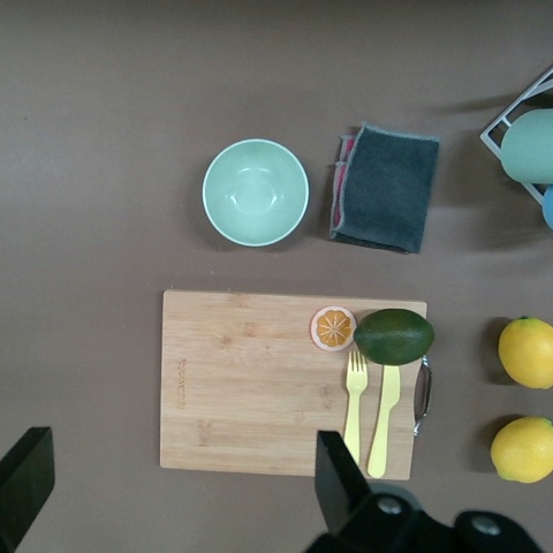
[INFO] approach-axis distance from fingertips to the mint-green bowl at (255, 184): 399 millimeters
[INFO] the cutting board at (250, 388) L/R of the jaws: Right
[INFO] TCP approach distance the cutting board at (250, 388): 397 millimeters
[INFO] the orange slice at (334, 323) offset from the gripper tips along pointing direction: 388 millimeters
